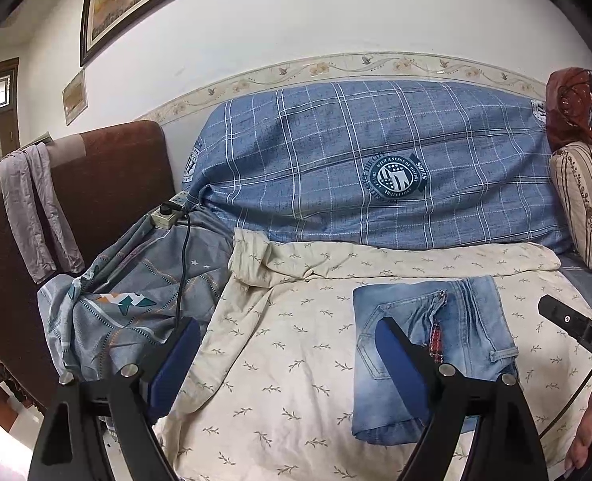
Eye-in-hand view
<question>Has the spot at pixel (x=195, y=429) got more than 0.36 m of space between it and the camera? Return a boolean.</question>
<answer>false</answer>
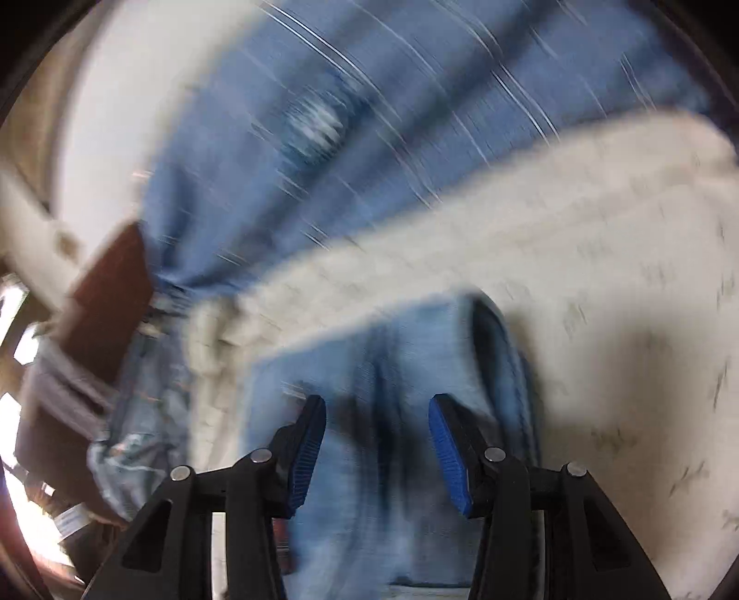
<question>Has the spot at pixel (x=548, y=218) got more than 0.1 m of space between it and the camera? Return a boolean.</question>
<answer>true</answer>
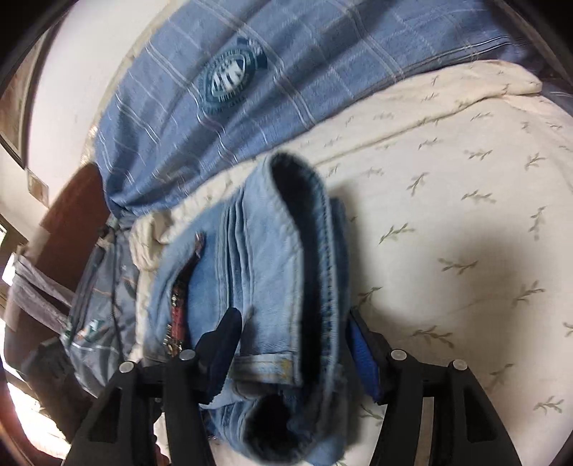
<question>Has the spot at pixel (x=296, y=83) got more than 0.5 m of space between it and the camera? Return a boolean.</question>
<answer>false</answer>
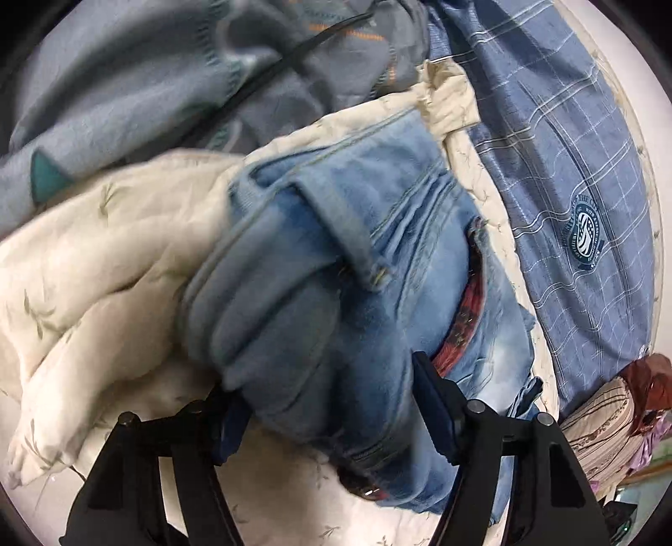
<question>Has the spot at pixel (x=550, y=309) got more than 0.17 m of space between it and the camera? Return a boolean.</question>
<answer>true</answer>
